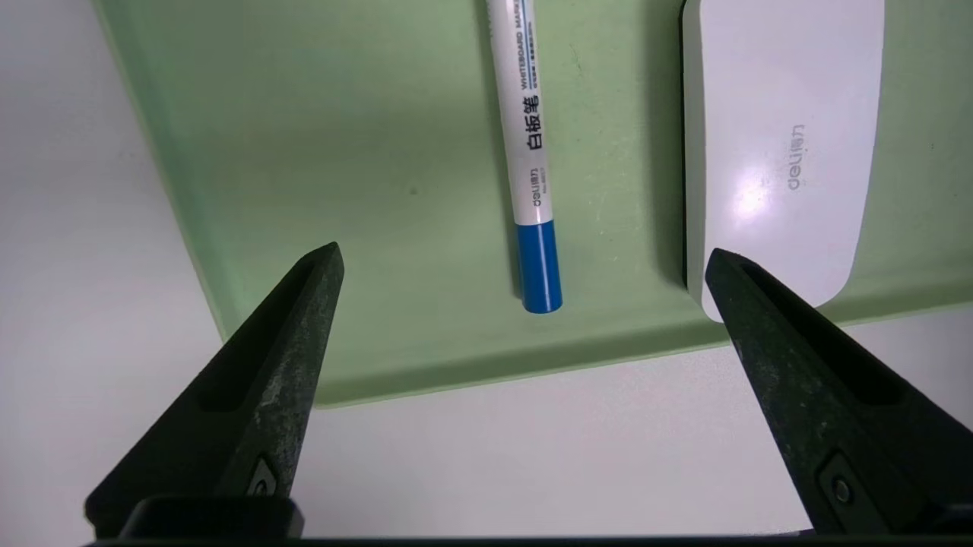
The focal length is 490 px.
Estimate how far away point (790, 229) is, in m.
0.18
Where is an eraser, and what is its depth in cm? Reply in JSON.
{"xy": [776, 137], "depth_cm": 16.6}
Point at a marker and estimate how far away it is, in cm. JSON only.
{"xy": [530, 151], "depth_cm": 17.9}
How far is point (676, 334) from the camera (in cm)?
22.5
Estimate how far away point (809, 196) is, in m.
0.17
